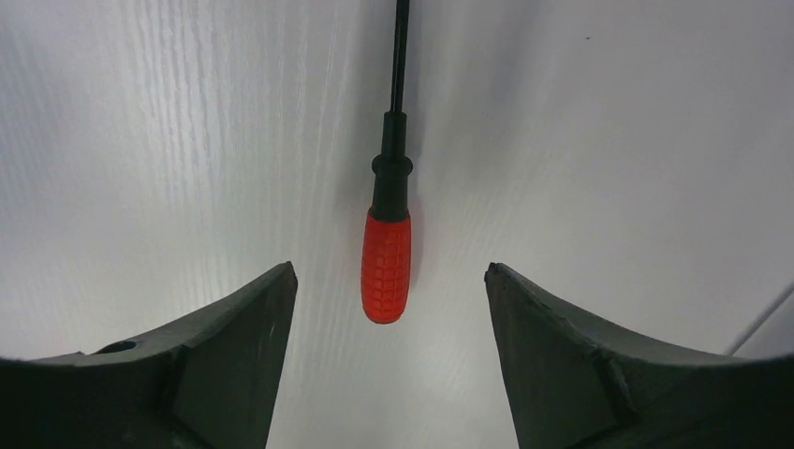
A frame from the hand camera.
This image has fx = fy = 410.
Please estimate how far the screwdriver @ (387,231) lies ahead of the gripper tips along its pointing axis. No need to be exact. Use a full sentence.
Depth-wise, along the approach, the screwdriver lies in front of the fingers by 26 millimeters.
